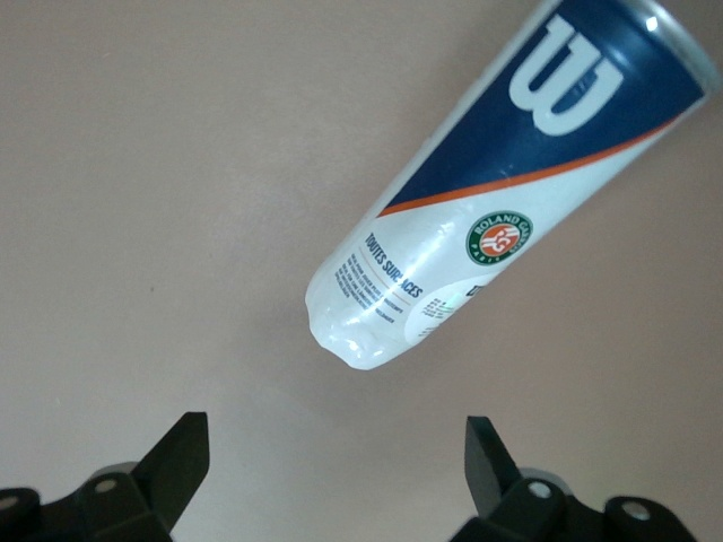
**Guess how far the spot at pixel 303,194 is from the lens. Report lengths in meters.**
0.280 meters from the camera.

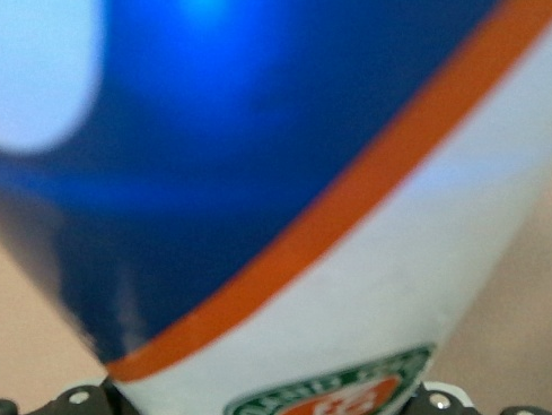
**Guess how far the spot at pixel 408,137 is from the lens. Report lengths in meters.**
0.064 meters from the camera.

